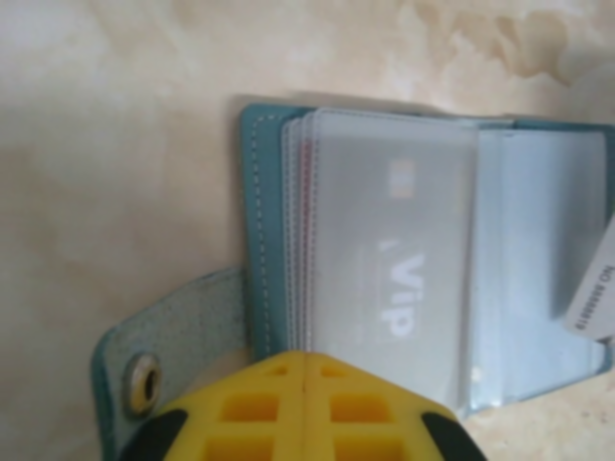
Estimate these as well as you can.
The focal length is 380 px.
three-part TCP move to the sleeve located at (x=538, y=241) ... Right: 0.08 meters, up: 0.01 meters and forward: 0.05 meters.
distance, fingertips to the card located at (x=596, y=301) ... 0.11 meters.
